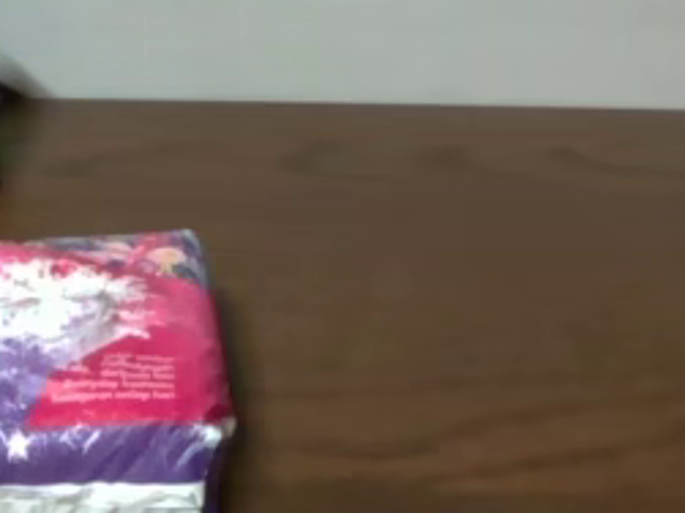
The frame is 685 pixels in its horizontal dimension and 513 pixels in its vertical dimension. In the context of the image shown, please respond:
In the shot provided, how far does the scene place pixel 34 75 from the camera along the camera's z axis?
0.592 metres

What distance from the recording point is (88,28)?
57.6cm

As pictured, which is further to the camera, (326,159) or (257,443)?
(326,159)

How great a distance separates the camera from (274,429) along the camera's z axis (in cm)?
34.0

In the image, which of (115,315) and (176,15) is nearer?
(115,315)

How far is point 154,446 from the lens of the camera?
263 mm

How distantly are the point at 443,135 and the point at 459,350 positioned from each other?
0.720 feet

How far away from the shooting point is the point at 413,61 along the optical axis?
1.961ft

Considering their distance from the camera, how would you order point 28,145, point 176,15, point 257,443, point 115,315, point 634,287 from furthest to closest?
1. point 176,15
2. point 28,145
3. point 634,287
4. point 257,443
5. point 115,315

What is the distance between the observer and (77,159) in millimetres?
525

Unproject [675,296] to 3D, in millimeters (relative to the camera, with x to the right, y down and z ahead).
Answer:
(154, 18, 431)

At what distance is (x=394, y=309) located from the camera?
16.09 inches

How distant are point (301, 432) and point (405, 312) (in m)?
0.092

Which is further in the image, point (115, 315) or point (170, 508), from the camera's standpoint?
point (115, 315)

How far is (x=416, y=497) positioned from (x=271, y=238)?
0.595ft

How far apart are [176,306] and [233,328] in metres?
0.088

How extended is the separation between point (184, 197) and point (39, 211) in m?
0.079

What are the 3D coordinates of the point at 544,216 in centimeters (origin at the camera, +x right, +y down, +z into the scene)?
(10.7, -2.2, 48.9)

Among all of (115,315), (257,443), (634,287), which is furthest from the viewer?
(634,287)

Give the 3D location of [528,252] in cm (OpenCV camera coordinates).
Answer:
(9.2, -0.2, 45.6)

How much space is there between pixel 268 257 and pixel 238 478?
0.148 m

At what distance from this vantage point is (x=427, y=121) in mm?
590

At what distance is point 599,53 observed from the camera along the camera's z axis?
600 mm
